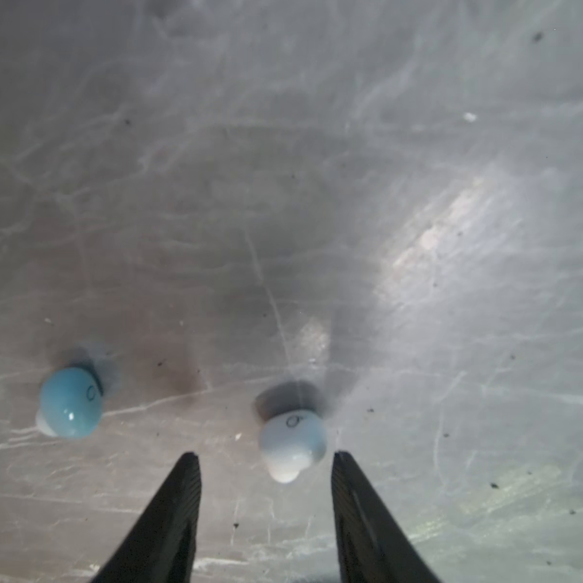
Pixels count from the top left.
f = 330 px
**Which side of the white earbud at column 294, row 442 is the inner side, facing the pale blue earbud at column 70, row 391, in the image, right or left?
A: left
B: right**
A: left

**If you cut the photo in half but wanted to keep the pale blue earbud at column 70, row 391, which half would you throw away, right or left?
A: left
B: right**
B: right

